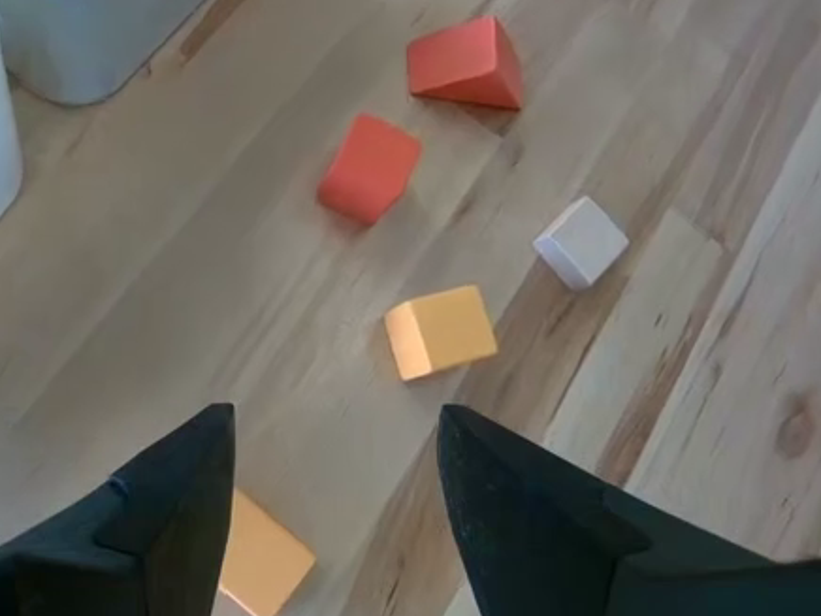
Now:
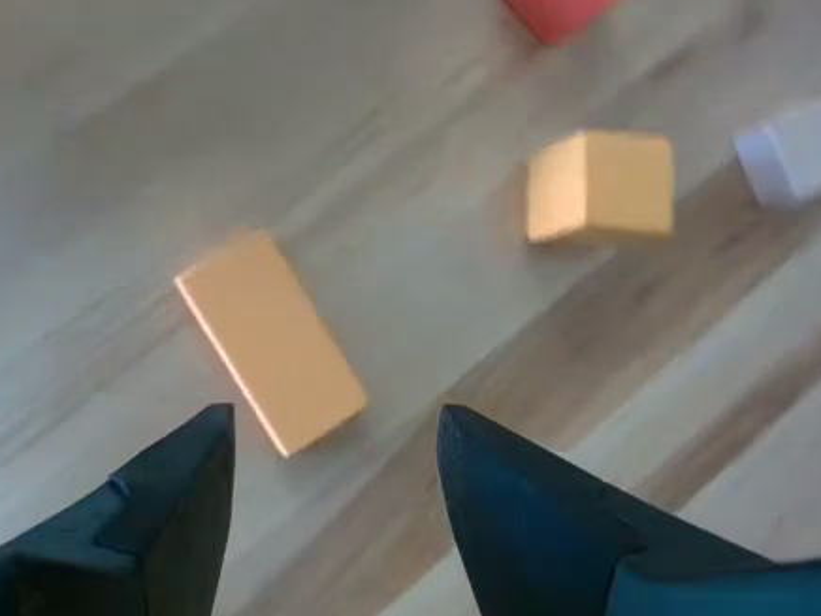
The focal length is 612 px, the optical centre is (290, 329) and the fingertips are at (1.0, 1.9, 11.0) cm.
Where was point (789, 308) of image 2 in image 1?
[621, 355]
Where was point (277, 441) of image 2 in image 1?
out of view
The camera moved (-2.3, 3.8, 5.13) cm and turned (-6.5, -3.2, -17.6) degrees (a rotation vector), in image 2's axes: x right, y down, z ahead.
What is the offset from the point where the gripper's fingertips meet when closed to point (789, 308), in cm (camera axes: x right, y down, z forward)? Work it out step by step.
Same point in image 1: (621, 355)
Lens distortion: small
Without the rotation = (621, 355) rotated by (6.5, 3.2, 17.6) degrees = (650, 393)
Disparity in x = 650 − 789 = -139 px
Pixels from centre = 650 − 290 = 360 px
Depth = (focal length × move right − pixels from centre × move ahead) / disparity = (612 × (-2.3) − 360 × 5.13) / (-139) = (-1407.6 − 1846.8) / (-139) = -3254.4 / (-139) = 23.4 cm
Right of the camera ≈ 19.4 cm
Down from the camera ≈ -0.8 cm
From the fingertips = (right, down, depth) − fingertips = (19.4, -0.8, 23.4) − (1.0, 1.9, 11.0) = (18.4, -2.7, 12.4) cm
Would the fingertips close on that exact spot? no
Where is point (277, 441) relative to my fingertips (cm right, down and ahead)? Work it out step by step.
Same point in image 1: out of view, so can't triangulate
Depth ≈ 17.6 cm
Right of the camera = (x − centre x) × depth / focal length = (277 − 290) × 17.6 / 612 = -0.4 cm
Down from the camera = (y − centre y) × depth / focal length = (441 − 329) × 17.6 / 612 = 3.2 cm
From the fingertips = (right, down, depth) − fingertips = (-0.4, 3.2, 17.6) − (1.0, 1.9, 11.0) = (-1.4, 1.3, 6.6) cm
Would the fingertips close on that exact spot? no
